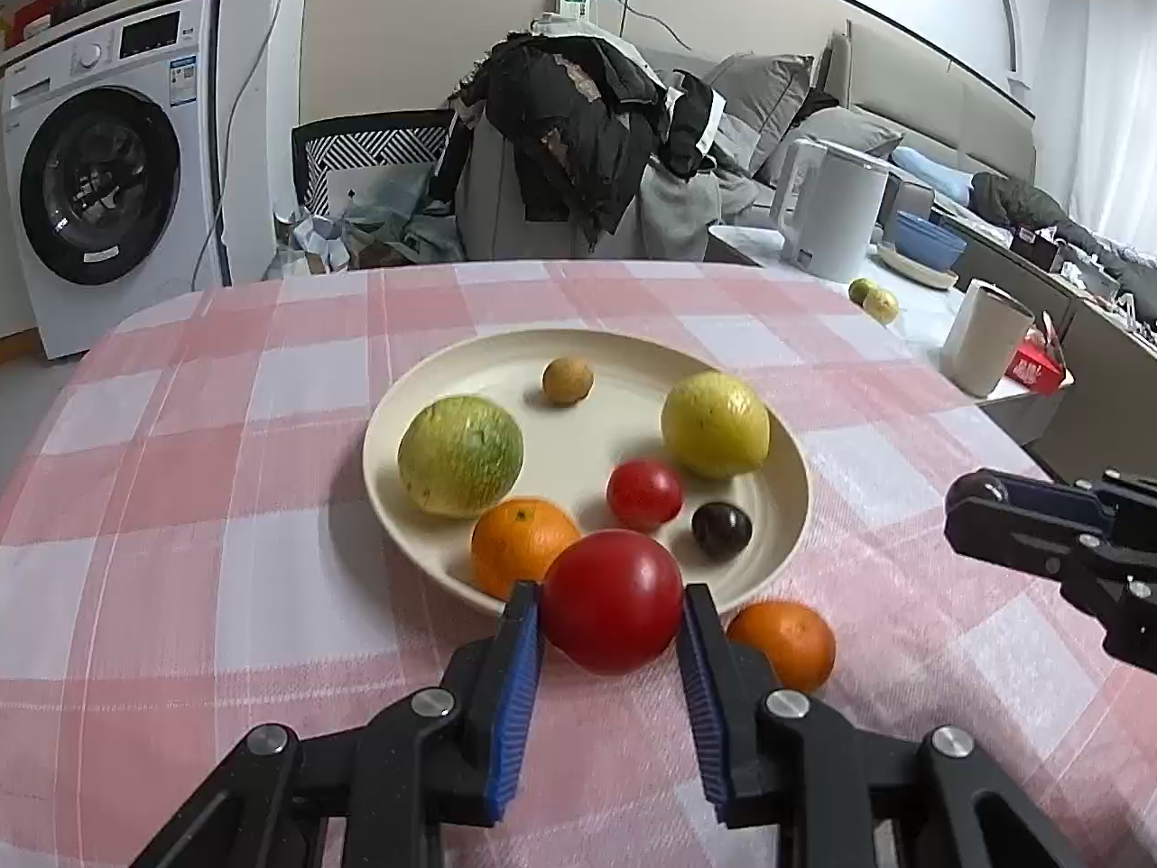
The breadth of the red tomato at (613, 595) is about 30 millimeters.
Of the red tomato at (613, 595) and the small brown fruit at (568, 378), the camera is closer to the red tomato.
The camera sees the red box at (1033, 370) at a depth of 661 millimeters.
